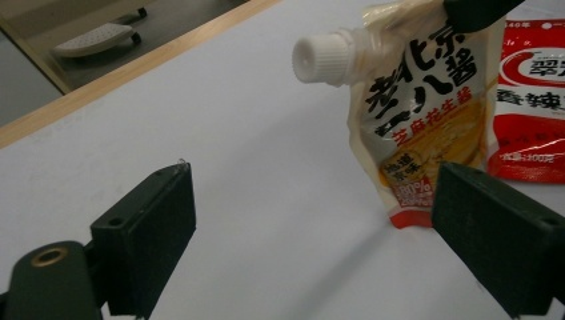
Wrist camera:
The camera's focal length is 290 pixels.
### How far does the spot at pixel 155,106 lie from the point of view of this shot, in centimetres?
34.1 cm

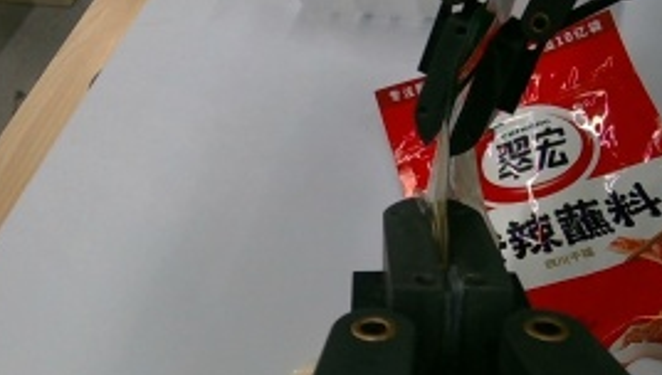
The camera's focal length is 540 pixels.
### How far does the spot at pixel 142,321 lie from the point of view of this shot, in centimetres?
34.3 cm

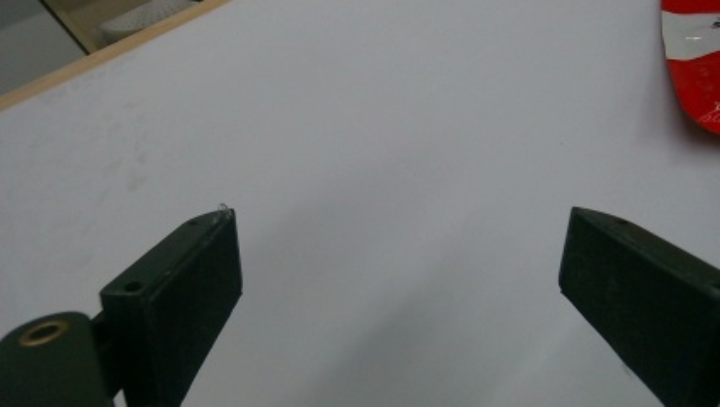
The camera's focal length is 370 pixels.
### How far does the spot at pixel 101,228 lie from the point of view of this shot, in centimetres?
21.5 cm

